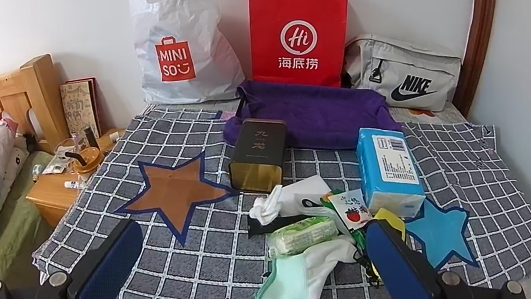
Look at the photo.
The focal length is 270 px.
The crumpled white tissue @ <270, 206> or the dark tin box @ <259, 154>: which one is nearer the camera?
The crumpled white tissue is nearer.
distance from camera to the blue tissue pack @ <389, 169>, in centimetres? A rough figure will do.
37 centimetres, roughly.
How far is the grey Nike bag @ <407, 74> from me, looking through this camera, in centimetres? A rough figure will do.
Its depth is about 59 centimetres.
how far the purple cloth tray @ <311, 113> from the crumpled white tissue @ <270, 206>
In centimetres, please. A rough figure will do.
I'd say 33 centimetres.
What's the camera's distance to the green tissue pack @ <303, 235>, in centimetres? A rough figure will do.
It's roughly 29 centimetres from the lens.
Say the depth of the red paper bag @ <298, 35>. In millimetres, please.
Approximately 581 millimetres.
